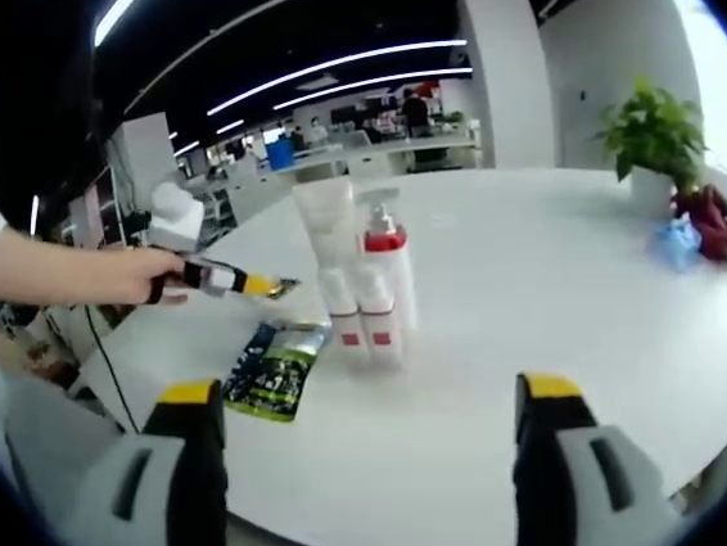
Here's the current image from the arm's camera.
Q1. Is the spot at column 356, row 70 farther from the camera than the spot at column 446, row 378? Answer yes or no.
A1. yes

Q2. How much distance separates the camera from the spot at column 297, row 391? Tell me briefly.
A2. Roughly 26 cm.

Q3. What's the range from the camera to the spot at column 274, row 414? Tell me briefly.
A3. About 24 cm from the camera.

